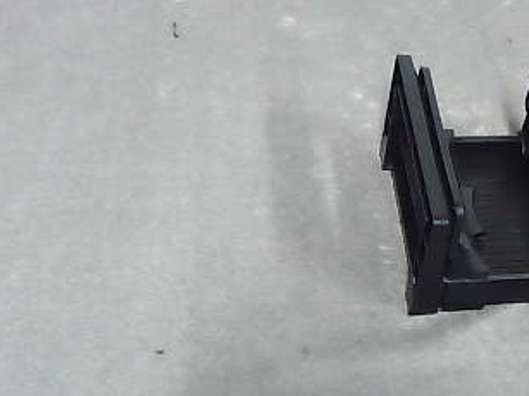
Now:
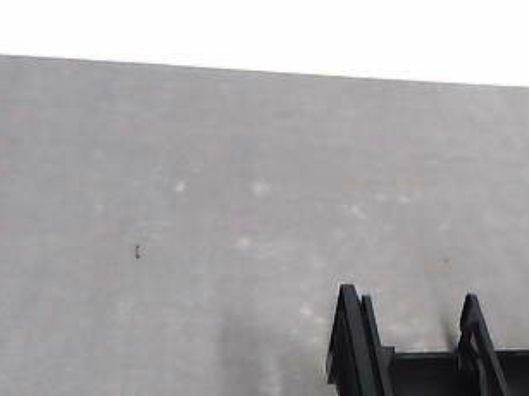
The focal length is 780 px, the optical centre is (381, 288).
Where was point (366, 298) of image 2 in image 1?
[424, 70]
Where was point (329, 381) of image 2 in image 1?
[384, 167]
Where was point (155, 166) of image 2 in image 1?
out of view
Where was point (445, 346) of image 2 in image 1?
[507, 130]
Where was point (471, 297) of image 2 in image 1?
out of view
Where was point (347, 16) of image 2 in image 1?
out of view
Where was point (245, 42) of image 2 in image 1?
out of view
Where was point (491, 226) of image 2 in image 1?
out of view
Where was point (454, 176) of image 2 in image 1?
out of view
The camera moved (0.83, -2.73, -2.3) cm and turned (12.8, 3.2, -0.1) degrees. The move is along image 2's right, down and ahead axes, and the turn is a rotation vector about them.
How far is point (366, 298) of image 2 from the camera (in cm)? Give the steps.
In image 1: (424, 70)
Lens distortion: small
Without the rotation = (424, 70) rotated by (-12.8, -3.2, 0.1) degrees = (380, 250)
Parallax in y = 250 - 298 = -48 px
Pixels from centre = 250 - 288 = -38 px
Depth = (focal length * move down - pixels from centre * move ahead) / parallax = (780 * (-2.73) - (-38) * (-2.3)) / (-48) = (-2129.4 - 87.4) / (-48) = -2216.8 / (-48) = 46.2 cm
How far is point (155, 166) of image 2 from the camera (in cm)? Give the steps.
In image 1: out of view, so can't triangulate
Estimated depth ≈ 64.5 cm
